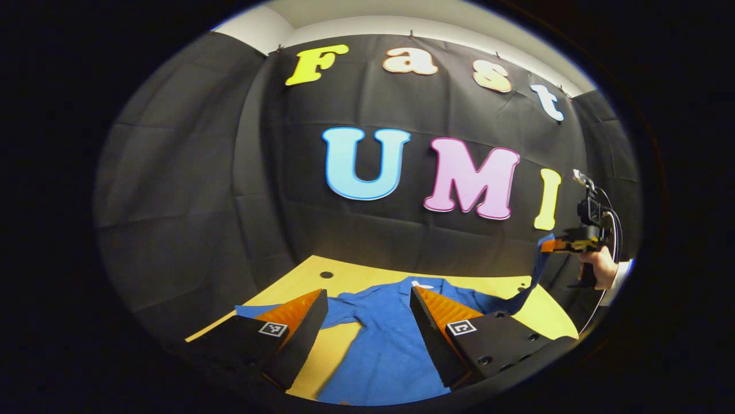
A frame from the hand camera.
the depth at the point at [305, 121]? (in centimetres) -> 67.4 centimeters
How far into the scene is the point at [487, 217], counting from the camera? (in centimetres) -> 61.6 centimeters
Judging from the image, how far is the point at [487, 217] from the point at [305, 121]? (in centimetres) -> 88.3 centimeters
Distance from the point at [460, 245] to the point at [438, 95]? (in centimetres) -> 70.6 centimeters
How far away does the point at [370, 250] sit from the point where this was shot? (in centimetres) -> 76.9 centimeters
